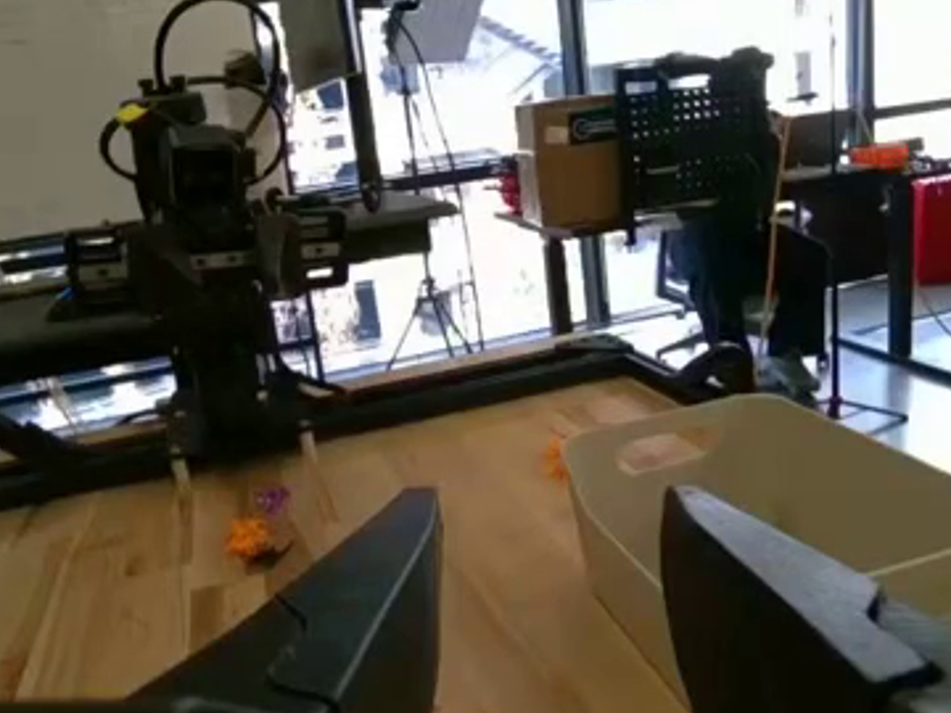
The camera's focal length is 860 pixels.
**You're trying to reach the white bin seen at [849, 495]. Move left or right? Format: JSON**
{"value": "right"}

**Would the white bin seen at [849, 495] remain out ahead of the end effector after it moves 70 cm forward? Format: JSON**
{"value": false}

